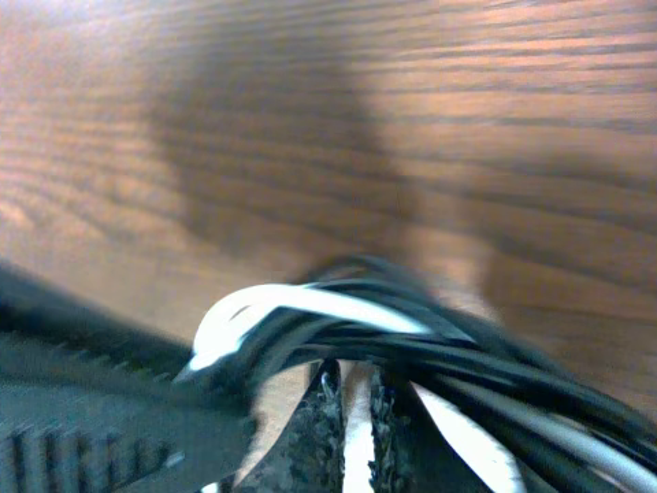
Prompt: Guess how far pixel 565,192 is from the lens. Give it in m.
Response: Its depth is about 0.141 meters.

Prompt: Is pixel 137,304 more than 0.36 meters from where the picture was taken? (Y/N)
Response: N

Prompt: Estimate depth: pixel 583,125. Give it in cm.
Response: About 14.2 centimeters.

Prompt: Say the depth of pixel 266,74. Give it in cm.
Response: 21.4 centimeters or so.

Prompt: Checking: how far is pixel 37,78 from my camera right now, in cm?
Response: Its depth is about 32.0 centimeters.

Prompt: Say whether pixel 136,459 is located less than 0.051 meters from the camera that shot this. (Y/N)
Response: N

